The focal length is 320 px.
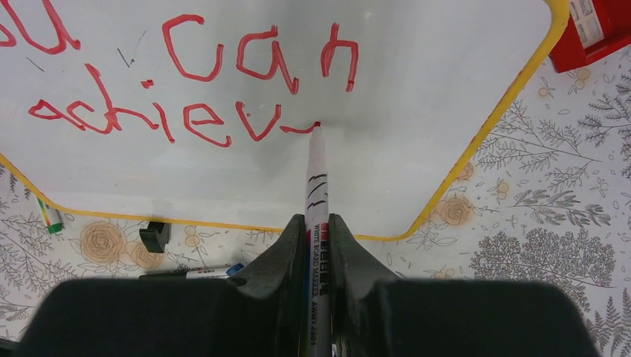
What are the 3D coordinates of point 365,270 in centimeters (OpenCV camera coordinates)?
(1.2, 2.3, 8.3)

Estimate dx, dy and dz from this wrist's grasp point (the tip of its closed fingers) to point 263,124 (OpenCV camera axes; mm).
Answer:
(-30, -50, 27)

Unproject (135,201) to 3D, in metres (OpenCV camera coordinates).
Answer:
(-0.142, 0.015, 0.247)

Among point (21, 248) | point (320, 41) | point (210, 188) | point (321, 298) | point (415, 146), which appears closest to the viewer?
point (321, 298)

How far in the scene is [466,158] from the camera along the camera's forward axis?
19.2cm

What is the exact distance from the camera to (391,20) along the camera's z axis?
12.9 cm

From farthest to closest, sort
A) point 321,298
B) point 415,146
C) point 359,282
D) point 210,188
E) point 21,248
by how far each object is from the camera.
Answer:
point 21,248
point 210,188
point 415,146
point 321,298
point 359,282

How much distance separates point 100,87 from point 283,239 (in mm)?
130

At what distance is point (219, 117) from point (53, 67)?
0.08 metres

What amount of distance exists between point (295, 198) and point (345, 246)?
0.14m

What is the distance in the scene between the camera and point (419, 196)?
8.92 inches

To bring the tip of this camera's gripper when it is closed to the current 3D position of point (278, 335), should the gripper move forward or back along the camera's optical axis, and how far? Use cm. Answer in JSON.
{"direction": "back", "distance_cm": 9.1}

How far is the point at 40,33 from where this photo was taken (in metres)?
0.14

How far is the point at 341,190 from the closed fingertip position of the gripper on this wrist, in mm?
79

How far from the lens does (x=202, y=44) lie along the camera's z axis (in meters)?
0.14

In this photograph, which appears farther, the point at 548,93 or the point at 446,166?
the point at 548,93

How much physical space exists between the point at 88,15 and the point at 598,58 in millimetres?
358

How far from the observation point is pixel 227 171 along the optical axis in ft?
0.70

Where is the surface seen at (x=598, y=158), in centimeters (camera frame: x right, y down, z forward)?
(27.6, -2.3, 31.3)

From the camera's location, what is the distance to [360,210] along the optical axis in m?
0.24

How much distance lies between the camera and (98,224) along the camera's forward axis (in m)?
0.29

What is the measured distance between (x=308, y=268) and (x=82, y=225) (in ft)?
0.89

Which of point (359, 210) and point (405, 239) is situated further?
point (405, 239)

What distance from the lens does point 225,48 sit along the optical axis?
0.14 meters

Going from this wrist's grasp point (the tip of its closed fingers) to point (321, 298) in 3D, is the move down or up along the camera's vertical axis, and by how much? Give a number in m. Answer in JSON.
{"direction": "down", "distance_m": 0.019}

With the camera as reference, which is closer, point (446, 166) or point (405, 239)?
point (446, 166)

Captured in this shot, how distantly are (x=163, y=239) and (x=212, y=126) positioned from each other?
0.14 metres
